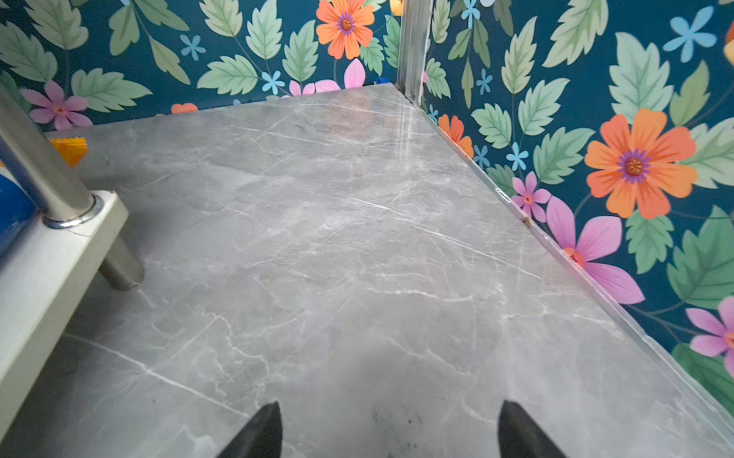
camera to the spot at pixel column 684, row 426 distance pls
About 186 mm
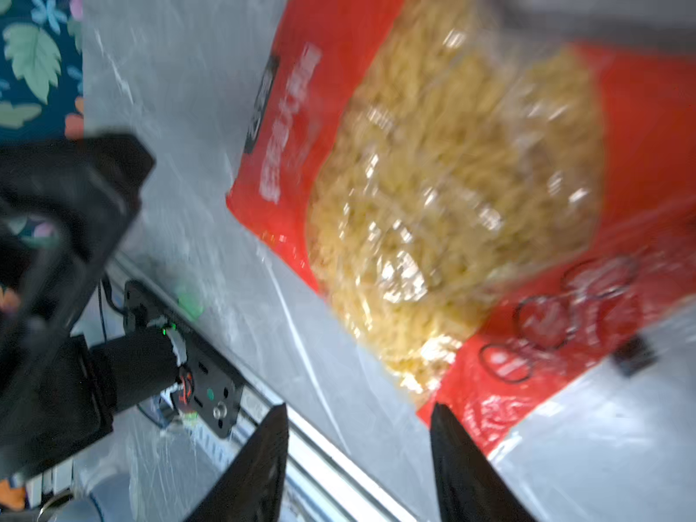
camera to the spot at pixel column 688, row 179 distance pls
About 79 mm
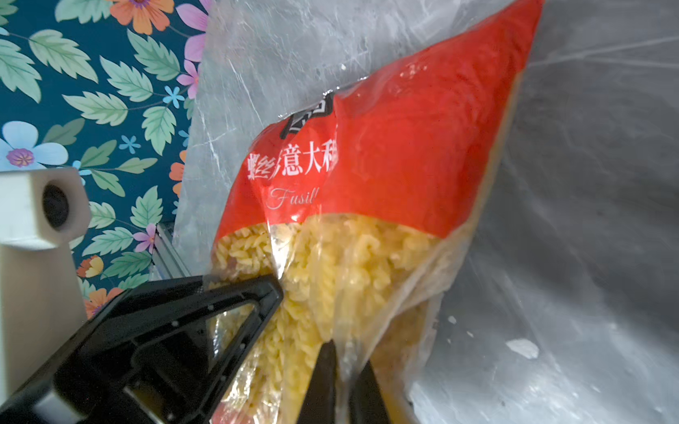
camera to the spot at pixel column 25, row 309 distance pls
About 114 mm
